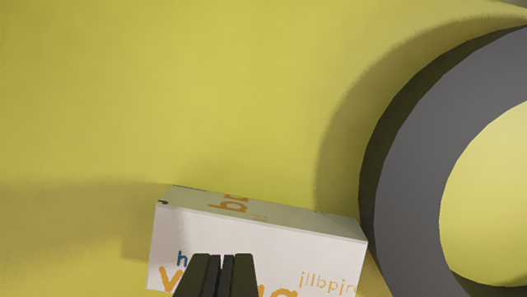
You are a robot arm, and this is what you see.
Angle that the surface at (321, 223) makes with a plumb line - 0°
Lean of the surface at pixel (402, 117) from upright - 1°
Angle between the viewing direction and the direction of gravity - 11°
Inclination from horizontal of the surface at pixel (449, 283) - 0°
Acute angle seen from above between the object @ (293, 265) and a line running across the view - 10°
